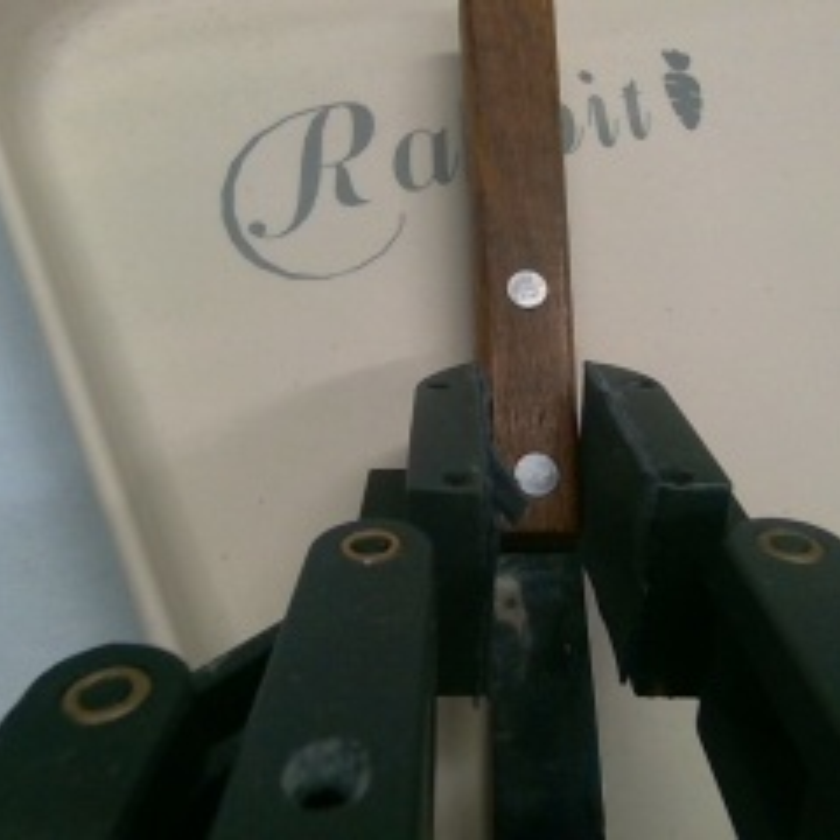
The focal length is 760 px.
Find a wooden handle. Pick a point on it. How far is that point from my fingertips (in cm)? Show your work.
Where the fingertips would meet: pixel (520, 470), depth ≈ 11.4 cm
Wooden handle: pixel (519, 264), depth ≈ 10.1 cm
Ahead = object depth − fingertip depth = 10.1 − 11.4 = -1.3 cm
Right of the fingertips ≈ -0.1 cm
Down from the fingertips ≈ -2.8 cm
Distance = √(ahead² + right² + down²) = √((-1.3)² + (-0.1)² + (-2.8)²) = 3.1 cm
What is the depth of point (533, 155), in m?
0.10
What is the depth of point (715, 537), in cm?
7.6
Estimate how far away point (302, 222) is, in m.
0.12
